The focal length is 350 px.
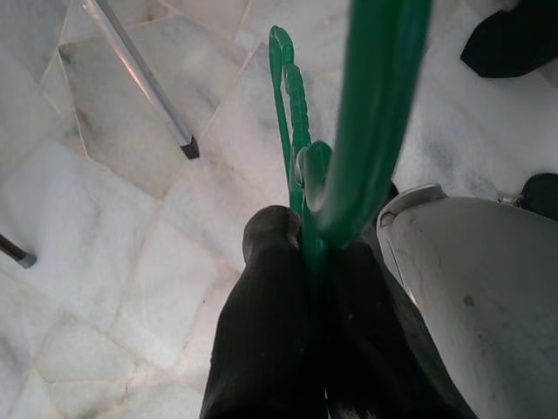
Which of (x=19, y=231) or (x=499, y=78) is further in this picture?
(x=19, y=231)

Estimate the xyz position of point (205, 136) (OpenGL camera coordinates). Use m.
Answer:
(-0.131, 0.135, -0.628)

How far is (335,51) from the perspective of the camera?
590 mm

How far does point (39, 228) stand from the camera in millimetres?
690

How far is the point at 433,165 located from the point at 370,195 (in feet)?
1.867

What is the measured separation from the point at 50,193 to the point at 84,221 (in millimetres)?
88

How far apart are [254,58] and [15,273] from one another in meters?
0.632

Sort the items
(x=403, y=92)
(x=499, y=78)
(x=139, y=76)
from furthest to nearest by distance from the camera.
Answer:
(x=499, y=78) → (x=139, y=76) → (x=403, y=92)

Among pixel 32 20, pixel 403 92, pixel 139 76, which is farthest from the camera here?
pixel 32 20

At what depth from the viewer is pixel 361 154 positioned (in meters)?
0.076

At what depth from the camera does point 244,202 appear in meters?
0.631

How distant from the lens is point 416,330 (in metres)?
0.061

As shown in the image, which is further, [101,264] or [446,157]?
[101,264]

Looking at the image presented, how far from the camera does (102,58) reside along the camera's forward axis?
0.641 m

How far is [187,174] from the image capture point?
2.097ft

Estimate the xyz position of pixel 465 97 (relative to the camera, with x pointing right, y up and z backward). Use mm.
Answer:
(306, 189, -574)

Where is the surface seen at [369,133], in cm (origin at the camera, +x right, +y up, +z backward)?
(1.9, 1.7, -7.4)

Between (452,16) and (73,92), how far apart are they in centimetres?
67.9

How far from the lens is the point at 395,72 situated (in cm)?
7.1

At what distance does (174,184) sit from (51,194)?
0.255m

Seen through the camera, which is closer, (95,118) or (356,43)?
(356,43)

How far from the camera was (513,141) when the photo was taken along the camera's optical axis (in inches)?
22.47

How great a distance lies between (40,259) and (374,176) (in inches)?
31.44
